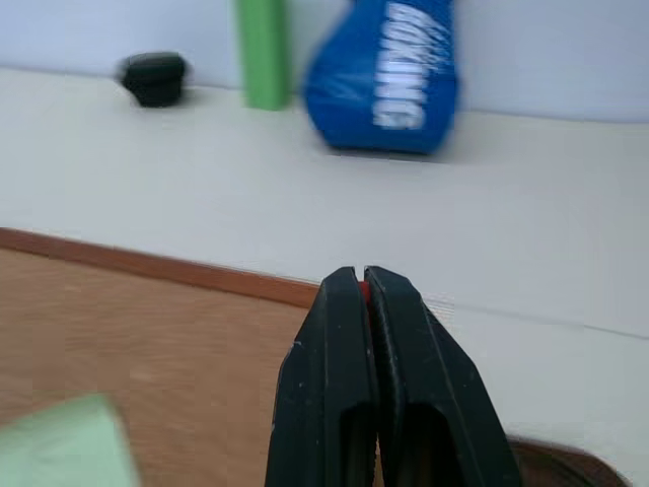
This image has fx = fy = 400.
- What's the depth to the red pushpin at column 364, row 290 (centimetres)? Leave out the unit.
= 8.5
- Which has the larger depth value, pixel column 351, row 304 or pixel column 270, row 292?
= pixel column 270, row 292
- How far back from the lens is pixel column 432, row 98 (centimetres)? Leave out the unit.
= 36.4
- Out of pixel column 428, row 69 and pixel column 461, row 394, which is closer in?
= pixel column 461, row 394
- depth of pixel column 217, row 461
In centimetres, please. Leave out the unit.
= 15.1
- Judging from the image, how far is pixel column 270, row 292 from the red pushpin at column 364, row 290 (centimetres)? Leave out the unit.
= 14.6
- What distance separates pixel column 217, row 461 from pixel column 428, row 69 (centimetres)? Leave out the unit.
= 35.2
- How far does pixel column 166, row 358 sit from pixel column 351, row 304 (centimetres)? Leave out the unit.
= 14.6
